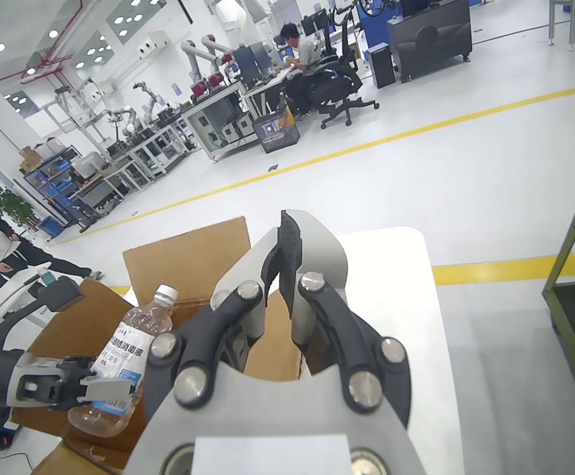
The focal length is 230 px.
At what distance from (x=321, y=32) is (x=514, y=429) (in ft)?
14.270

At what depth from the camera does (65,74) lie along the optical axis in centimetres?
560.7

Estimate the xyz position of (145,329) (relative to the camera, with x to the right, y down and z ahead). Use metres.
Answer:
(-0.181, 0.116, 0.288)

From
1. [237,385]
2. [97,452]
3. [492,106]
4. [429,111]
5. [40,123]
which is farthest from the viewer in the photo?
[40,123]

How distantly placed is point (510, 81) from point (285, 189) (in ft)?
7.440

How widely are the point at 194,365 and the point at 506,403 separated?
1039 millimetres

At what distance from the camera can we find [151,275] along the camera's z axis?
1.436 ft

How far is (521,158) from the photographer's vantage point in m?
1.250

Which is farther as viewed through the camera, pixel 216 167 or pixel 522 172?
pixel 216 167

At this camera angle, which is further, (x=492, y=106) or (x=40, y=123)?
(x=40, y=123)

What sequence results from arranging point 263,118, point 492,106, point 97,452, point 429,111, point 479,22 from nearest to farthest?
1. point 97,452
2. point 492,106
3. point 429,111
4. point 263,118
5. point 479,22

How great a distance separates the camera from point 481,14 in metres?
3.450

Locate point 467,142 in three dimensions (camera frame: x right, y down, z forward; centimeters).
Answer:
(126.2, -66.1, 153.8)

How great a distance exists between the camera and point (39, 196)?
14.726 feet

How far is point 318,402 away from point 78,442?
19.89 inches

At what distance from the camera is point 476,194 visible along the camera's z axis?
1.225 m

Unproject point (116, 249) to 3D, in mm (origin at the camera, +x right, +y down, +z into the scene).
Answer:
(-2273, 155, 2970)

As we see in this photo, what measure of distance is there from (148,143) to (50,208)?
8.726ft

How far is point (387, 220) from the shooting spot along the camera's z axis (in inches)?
54.30

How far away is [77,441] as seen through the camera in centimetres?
32.7

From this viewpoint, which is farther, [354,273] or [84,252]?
[84,252]

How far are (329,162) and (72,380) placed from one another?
2206 mm

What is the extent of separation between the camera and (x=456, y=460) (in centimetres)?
25.2
